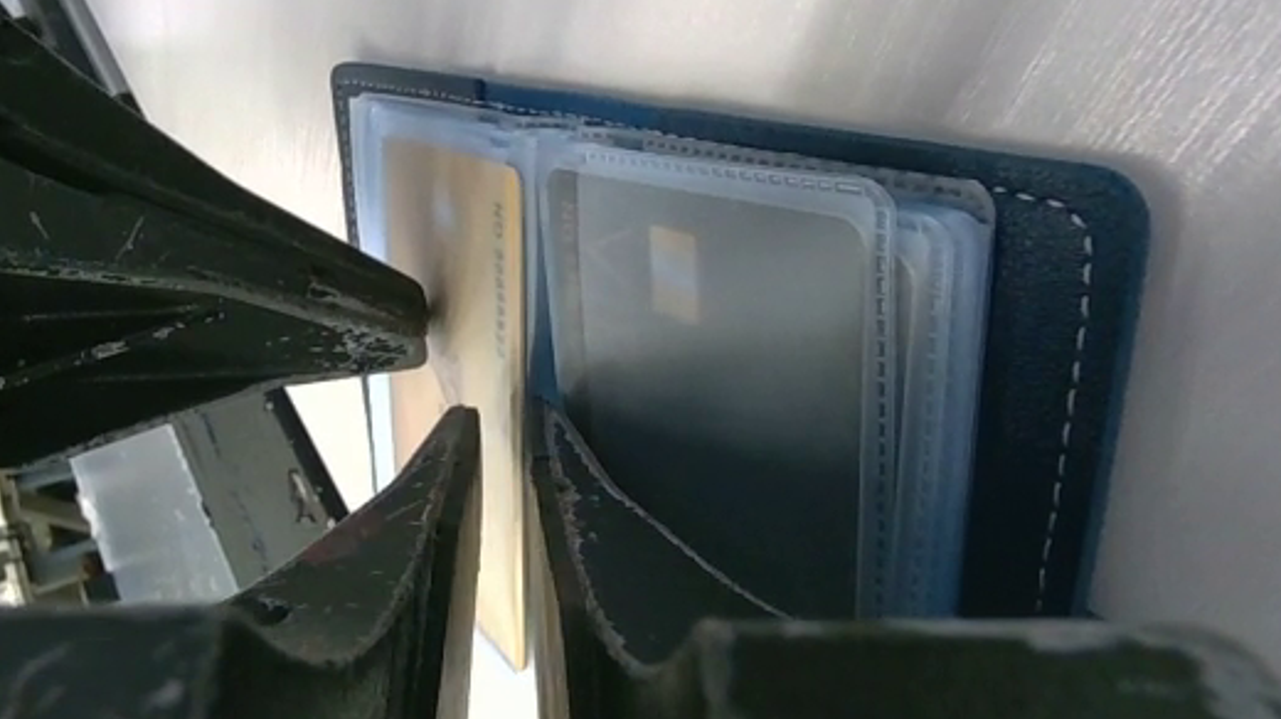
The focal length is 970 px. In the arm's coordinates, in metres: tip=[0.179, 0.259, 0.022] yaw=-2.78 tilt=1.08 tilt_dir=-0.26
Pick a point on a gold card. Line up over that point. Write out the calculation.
Gold card: at (456, 205)
Where the gripper would land: (523, 419)
Offset right in the picture ≈ -0.021 m
Offset up in the picture ≈ 0.029 m
Picture right, in the arm's axes = (cos(yaw), sin(yaw)) = (cos(-2.78), sin(-2.78)) = (-0.935, -0.354)
Picture up, in the arm's axes = (-sin(yaw), cos(yaw)) = (0.354, -0.935)
Move = offset right × picture right + offset up × picture up = -0.021 × (-0.935, -0.354) + 0.029 × (0.354, -0.935) = (0.030, -0.020) m
Goal = tip + move = (0.179, 0.259) + (0.030, -0.020) = (0.209, 0.239) m
Distance to move = √(0.030² + (-0.020)²) = 0.036 m
Lined up before moving (within 0.02 m)? 0.036 ≥ 0.02, so no
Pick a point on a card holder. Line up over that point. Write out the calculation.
Card holder: at (1067, 259)
Where the gripper would land: (523, 419)
Offset right in the picture ≈ 0.074 m
Offset up in the picture ≈ 0.044 m
Picture right, in the arm's axes = (cos(yaw), sin(yaw)) = (cos(-2.78), sin(-2.78)) = (-0.935, -0.354)
Picture up, in the arm's axes = (-sin(yaw), cos(yaw)) = (0.354, -0.935)
Move = offset right × picture right + offset up × picture up = 0.074 × (-0.935, -0.354) + 0.044 × (0.354, -0.935) = (-0.054, -0.067) m
Goal = tip + move = (0.179, 0.259) + (-0.054, -0.067) = (0.125, 0.192) m
Distance to move = √((-0.054)² + (-0.067)²) = 0.086 m
Lined up before moving (within 0.02 m)? 0.086 ≥ 0.02, so no
